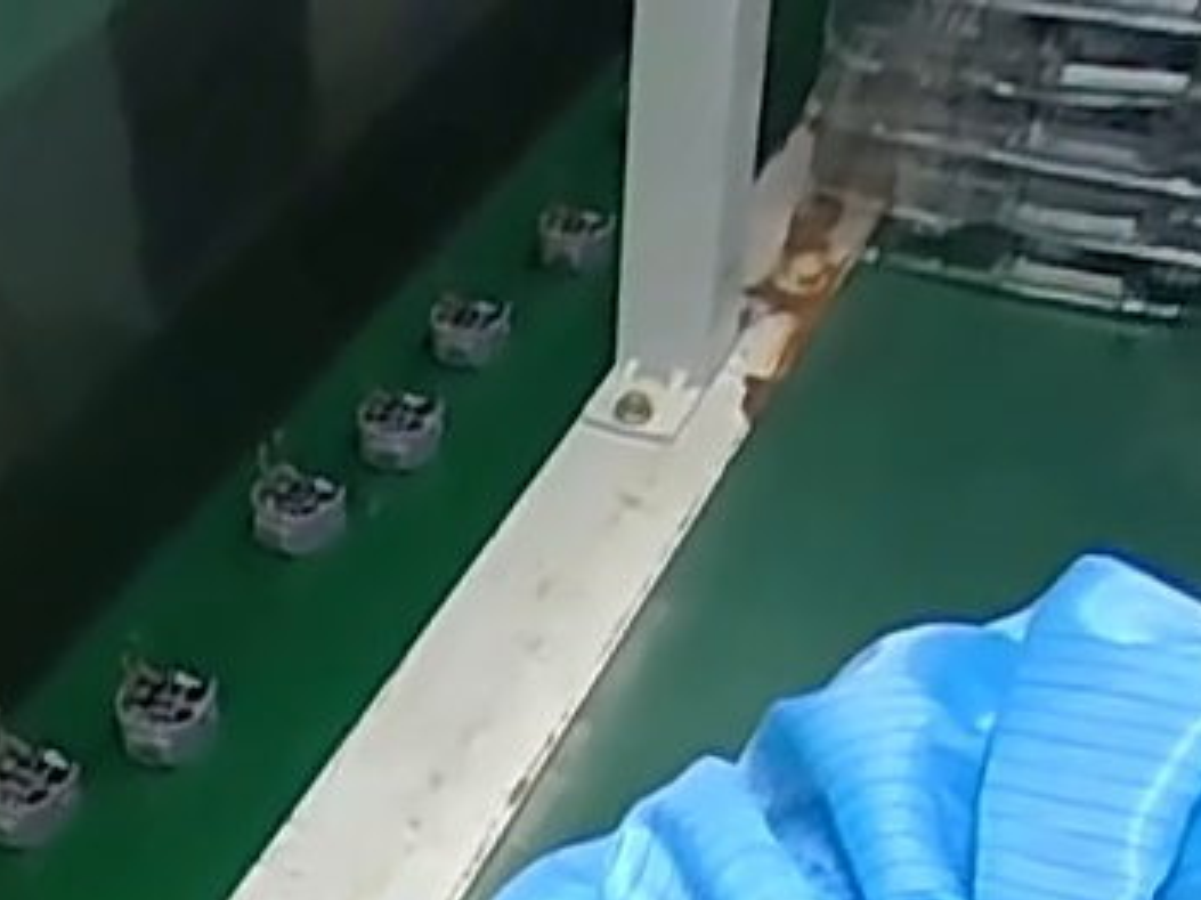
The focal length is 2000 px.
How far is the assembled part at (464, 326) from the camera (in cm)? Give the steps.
Opposite edges: (428, 330), (511, 330)
Physical size ≈ 2.7 cm
Size in pixels = 511 − 428 = 83 px
Distance = focal length × physical size ÷ size in pixels = 2000 × 2.7 ÷ 83 = 65.1 cm
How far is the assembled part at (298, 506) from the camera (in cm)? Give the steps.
Opposite edges: (272, 442), (272, 551)
Physical size ≈ 3.3 cm
Size in pixels = 551 − 442 = 109 px
Distance = focal length × physical size ÷ size in pixels = 2000 × 3.3 ÷ 109 = 60.6 cm
